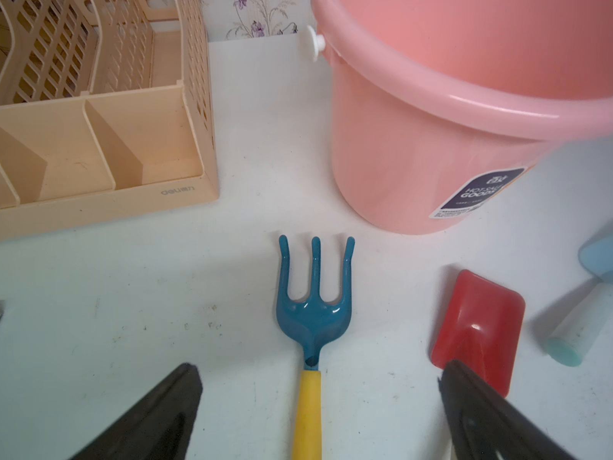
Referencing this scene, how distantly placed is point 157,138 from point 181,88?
6.9 centimetres

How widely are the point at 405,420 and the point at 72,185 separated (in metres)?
0.376

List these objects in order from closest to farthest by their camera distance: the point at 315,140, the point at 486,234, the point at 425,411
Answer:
the point at 425,411, the point at 486,234, the point at 315,140

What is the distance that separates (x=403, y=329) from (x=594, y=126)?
19.2 cm

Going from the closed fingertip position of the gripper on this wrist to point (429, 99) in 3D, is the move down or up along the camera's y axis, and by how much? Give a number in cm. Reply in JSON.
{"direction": "up", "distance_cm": 10.5}

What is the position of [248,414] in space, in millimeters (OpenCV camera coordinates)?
(-47, 143, 218)

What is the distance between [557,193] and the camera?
11.79 inches

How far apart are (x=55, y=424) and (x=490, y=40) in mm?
472

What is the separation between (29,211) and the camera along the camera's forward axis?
0.251 metres

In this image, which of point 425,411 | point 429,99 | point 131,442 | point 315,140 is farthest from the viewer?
point 315,140

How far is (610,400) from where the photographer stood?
0.213 metres

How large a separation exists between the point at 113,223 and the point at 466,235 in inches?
15.26

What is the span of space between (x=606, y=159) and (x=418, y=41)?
31.5cm

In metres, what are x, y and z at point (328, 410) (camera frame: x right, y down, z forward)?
(0.020, 0.142, 0.218)

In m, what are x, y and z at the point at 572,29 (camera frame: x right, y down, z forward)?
(0.193, -0.136, 0.172)

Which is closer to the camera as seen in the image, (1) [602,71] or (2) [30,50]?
(1) [602,71]

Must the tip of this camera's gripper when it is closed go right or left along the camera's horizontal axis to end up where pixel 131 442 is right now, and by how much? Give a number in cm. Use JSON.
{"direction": "left", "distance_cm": 4.9}

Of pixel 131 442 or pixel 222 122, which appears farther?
pixel 222 122

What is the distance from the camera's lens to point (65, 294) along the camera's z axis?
0.262 metres

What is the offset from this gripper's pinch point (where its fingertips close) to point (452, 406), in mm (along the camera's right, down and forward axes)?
(44, 8, -9)

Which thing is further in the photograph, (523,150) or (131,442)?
(523,150)

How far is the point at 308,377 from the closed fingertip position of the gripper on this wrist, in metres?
0.134

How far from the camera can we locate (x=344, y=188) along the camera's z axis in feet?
0.889

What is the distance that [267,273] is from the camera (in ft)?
0.873

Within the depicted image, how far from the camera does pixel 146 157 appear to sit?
11.91 inches

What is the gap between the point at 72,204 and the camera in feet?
0.834

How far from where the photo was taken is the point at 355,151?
0.206m
